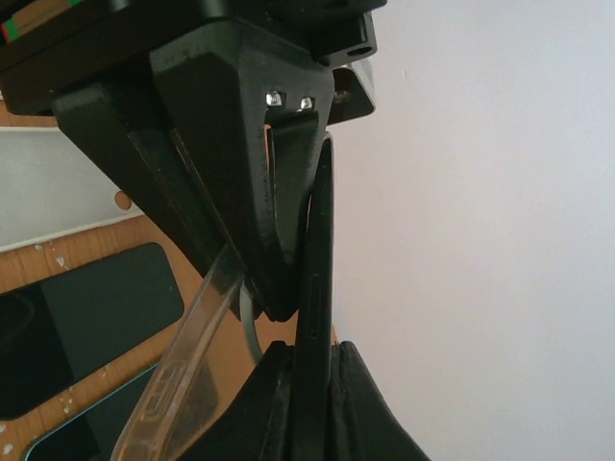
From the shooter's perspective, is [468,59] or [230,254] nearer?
[230,254]

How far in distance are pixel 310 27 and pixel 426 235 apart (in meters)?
0.442

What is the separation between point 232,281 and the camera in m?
0.105

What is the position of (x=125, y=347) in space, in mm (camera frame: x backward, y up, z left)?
(-281, -89, 137)

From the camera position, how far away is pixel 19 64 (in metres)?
0.089

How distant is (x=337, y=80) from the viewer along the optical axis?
154 millimetres

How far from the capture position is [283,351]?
8.2 cm

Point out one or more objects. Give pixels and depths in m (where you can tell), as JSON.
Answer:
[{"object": "clear phone case", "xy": [179, 384]}, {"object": "black phone", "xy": [315, 278], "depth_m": 0.093}]

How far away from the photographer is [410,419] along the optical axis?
1.867 ft

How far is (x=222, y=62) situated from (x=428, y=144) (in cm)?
45.7

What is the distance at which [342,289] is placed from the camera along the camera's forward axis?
58.1 cm

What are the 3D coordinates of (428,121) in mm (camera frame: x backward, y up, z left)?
(-482, 138, -155)

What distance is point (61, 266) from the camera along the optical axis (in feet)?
0.845

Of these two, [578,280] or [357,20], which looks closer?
[357,20]

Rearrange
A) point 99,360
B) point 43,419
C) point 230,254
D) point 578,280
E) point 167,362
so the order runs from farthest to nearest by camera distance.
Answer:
point 578,280, point 99,360, point 43,419, point 230,254, point 167,362

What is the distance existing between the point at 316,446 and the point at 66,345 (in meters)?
0.247

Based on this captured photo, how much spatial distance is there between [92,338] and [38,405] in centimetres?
4.8

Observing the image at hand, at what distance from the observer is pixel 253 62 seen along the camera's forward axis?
76 millimetres
